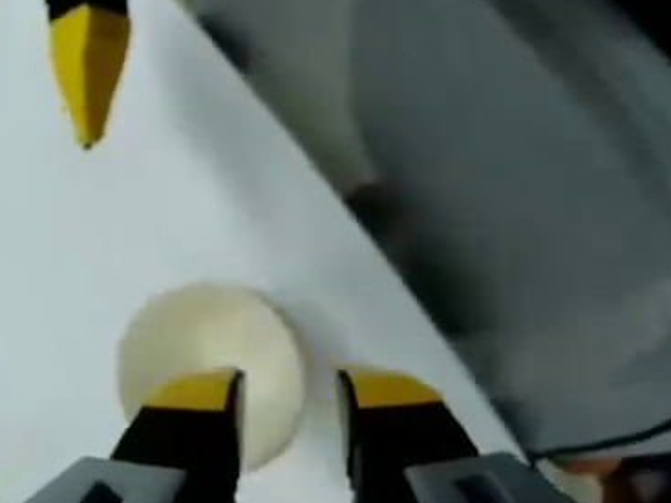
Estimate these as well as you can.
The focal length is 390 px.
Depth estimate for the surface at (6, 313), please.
The surface at (6, 313) sits about 22.3 centimeters away.
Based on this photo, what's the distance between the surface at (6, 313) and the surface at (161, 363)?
It comes to 21.7 centimeters.
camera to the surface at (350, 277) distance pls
It's about 23.5 centimeters away.
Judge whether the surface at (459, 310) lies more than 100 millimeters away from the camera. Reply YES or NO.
YES
